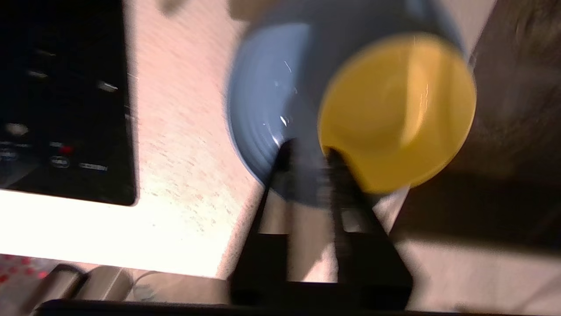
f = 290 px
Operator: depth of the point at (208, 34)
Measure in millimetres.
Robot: 232
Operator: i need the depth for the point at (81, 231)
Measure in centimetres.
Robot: 32.5
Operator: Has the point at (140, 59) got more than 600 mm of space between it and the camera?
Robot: No.
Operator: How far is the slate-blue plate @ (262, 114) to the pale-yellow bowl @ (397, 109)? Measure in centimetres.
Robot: 12.1
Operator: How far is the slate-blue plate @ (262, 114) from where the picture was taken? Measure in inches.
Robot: 10.4
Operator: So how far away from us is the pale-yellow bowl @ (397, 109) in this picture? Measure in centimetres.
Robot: 25.5
